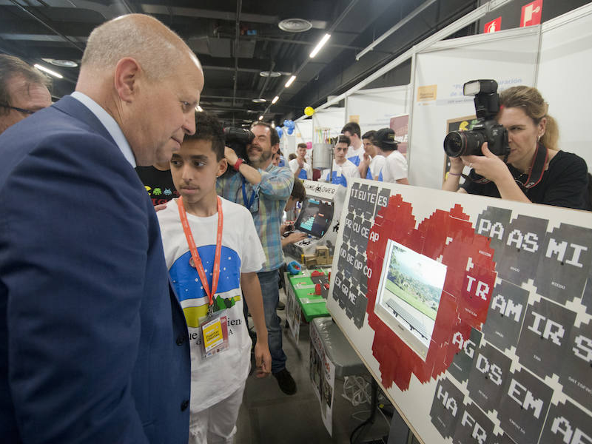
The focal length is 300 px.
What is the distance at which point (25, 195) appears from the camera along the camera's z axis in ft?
1.40

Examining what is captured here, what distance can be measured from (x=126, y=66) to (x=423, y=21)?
617 cm

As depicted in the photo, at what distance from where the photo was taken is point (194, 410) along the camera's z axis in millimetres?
1153

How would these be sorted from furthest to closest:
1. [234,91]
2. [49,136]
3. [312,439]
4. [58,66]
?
1. [234,91]
2. [58,66]
3. [312,439]
4. [49,136]

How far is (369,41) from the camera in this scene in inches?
276

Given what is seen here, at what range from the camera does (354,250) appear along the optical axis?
1.55m

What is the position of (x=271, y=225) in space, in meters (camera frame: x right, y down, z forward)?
(-0.17, 0.02, 2.16)

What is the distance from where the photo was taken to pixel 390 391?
109cm

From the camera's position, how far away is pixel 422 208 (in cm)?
108

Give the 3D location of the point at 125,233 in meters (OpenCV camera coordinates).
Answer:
(-0.28, 0.02, 0.50)

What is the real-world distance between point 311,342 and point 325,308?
0.91 ft

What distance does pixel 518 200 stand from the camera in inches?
44.1

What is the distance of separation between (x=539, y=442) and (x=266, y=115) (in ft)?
68.7

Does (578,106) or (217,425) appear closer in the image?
(217,425)

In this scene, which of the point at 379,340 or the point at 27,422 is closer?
the point at 27,422

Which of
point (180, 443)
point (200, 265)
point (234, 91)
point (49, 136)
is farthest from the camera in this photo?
point (234, 91)

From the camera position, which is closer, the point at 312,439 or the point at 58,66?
the point at 312,439

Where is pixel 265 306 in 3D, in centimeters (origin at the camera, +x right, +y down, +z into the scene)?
(-22, 61, 218)

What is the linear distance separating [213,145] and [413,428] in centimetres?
129

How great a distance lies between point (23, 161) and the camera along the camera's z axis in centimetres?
44

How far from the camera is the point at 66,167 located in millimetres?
451

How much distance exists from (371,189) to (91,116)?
1171mm

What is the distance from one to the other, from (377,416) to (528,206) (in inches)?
76.6
